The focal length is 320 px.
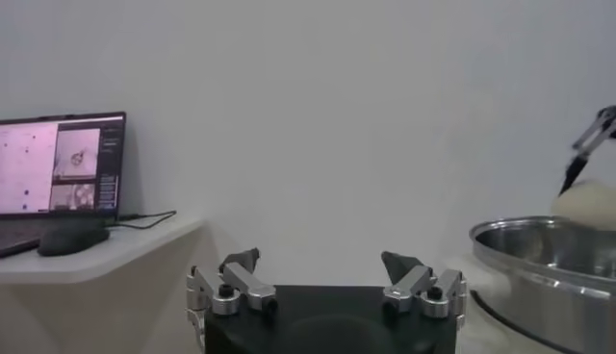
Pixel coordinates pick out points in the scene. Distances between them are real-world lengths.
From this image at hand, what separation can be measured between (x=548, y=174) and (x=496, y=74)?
22.3cm

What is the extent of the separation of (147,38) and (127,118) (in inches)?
7.25

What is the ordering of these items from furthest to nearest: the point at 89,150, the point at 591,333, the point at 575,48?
the point at 89,150 → the point at 575,48 → the point at 591,333

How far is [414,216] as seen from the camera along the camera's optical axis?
0.659 meters

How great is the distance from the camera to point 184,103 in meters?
0.700

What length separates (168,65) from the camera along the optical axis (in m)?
0.698

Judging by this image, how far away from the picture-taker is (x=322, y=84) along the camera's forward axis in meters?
0.660

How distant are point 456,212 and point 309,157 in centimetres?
32.5

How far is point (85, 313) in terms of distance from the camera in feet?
2.544

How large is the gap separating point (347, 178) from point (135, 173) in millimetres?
487

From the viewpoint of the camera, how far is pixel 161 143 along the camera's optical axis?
71.4 cm

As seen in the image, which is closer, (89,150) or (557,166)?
(557,166)

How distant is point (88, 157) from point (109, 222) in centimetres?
16.2

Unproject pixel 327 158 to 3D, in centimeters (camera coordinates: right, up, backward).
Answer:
(3.8, 4.2, -67.0)

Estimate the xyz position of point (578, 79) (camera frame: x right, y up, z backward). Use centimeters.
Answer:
(51.4, 18.9, -59.8)

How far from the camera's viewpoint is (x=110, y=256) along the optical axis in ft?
1.433

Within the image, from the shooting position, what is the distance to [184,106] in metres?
0.701

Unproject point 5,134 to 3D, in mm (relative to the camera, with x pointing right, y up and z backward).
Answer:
(-700, 102, -722)

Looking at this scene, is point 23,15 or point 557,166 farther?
point 23,15

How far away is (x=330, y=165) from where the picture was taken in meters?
0.671

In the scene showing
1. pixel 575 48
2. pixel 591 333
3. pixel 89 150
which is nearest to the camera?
pixel 591 333

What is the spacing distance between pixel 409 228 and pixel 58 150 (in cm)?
78.9
